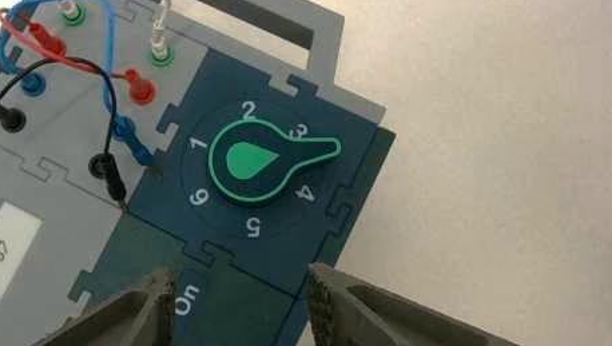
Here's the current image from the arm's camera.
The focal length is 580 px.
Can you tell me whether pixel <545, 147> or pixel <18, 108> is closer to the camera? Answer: It's pixel <18, 108>.
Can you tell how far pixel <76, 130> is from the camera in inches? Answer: Roughly 11.7in.
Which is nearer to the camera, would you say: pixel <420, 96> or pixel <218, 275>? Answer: Pixel <218, 275> is closer.
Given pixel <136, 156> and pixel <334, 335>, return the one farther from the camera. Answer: Pixel <136, 156>, by depth.
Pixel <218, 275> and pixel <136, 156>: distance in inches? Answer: 2.9in or so.
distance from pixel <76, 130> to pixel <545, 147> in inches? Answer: Straight line: 11.8in.
